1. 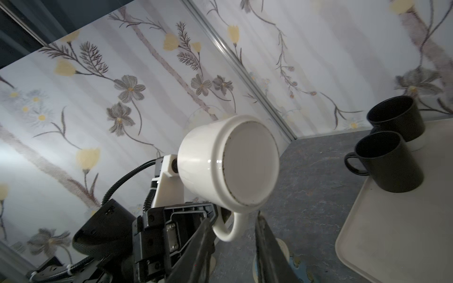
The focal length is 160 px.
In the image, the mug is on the right.
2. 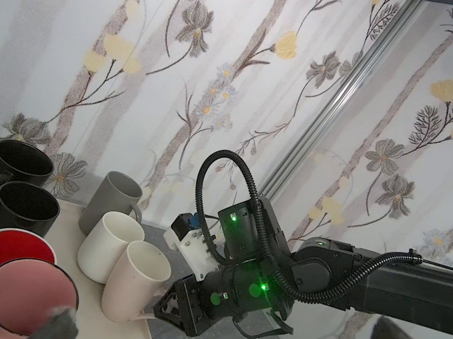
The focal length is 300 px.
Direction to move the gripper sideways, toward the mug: left.
